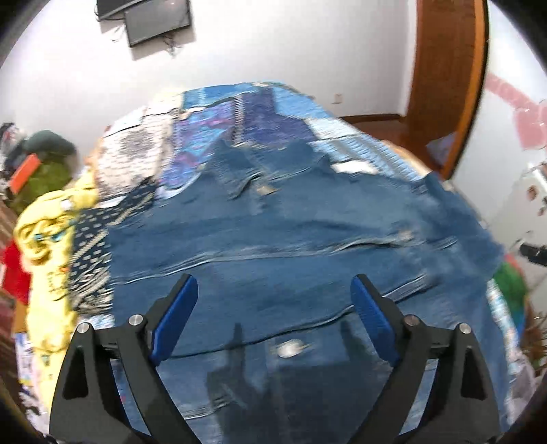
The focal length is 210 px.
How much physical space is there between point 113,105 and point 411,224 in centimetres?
158.3

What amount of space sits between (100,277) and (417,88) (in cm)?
238.0

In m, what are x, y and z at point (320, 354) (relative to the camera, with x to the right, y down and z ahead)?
(0.040, 0.115, 0.151)

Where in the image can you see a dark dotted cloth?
(92, 235)

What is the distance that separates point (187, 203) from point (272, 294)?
17.6 cm

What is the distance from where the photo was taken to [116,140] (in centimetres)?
41.0

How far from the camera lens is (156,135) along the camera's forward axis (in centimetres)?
45.9

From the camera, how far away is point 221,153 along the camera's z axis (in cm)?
29.3

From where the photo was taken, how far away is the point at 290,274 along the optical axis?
210 millimetres

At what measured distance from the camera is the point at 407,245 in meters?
0.227

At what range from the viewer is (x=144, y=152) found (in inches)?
17.26

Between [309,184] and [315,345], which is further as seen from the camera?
[309,184]

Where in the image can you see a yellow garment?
(47, 259)

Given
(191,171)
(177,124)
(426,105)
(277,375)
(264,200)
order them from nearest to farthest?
(277,375) → (264,200) → (191,171) → (177,124) → (426,105)

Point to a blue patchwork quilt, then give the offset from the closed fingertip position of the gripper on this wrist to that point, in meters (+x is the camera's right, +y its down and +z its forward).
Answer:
(253, 113), offset (-0.052, -0.304, 0.347)

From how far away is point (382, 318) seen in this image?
0.234 feet

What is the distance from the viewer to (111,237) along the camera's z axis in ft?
0.824

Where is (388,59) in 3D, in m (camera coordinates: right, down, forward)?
(1.027, -1.452, 1.257)

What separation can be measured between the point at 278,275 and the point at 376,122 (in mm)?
2067

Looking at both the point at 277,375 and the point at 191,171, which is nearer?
the point at 277,375
